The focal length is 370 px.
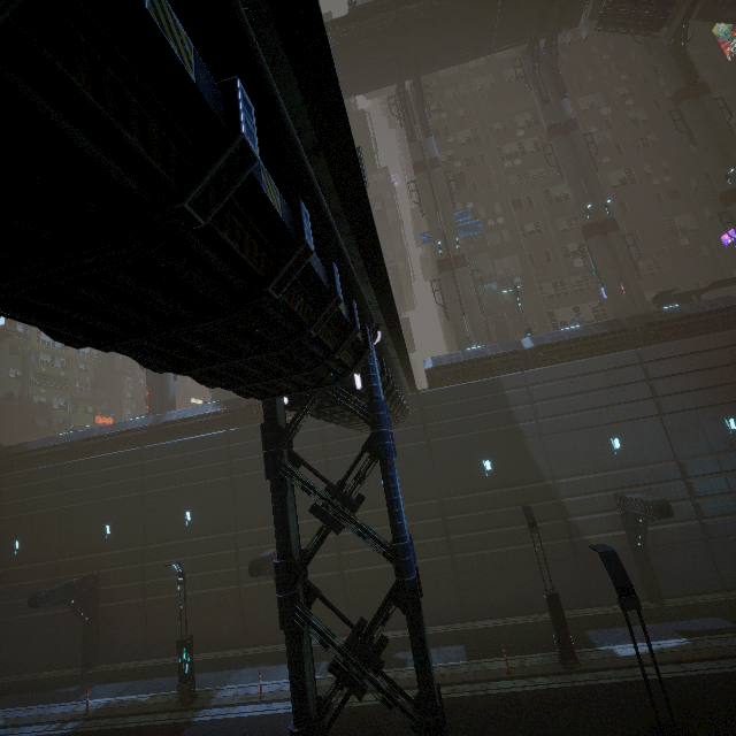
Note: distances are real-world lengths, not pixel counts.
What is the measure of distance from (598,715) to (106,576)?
25321 mm

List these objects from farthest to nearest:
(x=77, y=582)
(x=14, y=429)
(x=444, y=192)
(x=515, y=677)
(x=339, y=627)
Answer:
(x=14, y=429) → (x=444, y=192) → (x=77, y=582) → (x=339, y=627) → (x=515, y=677)

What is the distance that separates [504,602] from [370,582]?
268 inches

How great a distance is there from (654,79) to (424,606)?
47.8 metres

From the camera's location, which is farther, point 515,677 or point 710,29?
point 710,29

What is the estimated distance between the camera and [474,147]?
3722cm

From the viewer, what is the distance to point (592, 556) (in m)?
18.3

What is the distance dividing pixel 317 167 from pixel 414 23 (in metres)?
31.5

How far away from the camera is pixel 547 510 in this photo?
18906 millimetres

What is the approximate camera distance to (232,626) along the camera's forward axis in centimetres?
2047

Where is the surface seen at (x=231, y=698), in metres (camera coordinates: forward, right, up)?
(15.37, -5.69, -13.81)

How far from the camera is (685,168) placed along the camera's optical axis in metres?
32.2

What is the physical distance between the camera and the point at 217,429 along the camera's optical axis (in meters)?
23.9

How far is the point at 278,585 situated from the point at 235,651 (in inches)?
668

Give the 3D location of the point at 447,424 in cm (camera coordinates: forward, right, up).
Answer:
(2072, 450, -320)

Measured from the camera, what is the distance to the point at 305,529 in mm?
20766

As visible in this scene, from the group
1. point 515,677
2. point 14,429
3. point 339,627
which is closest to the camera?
point 515,677

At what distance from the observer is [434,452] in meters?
20.5

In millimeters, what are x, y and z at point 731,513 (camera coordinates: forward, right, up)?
(17578, 17386, -6949)

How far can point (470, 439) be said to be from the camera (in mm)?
20328

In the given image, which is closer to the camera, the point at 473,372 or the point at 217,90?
the point at 217,90

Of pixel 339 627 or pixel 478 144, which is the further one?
pixel 478 144

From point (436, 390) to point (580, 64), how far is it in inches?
1551
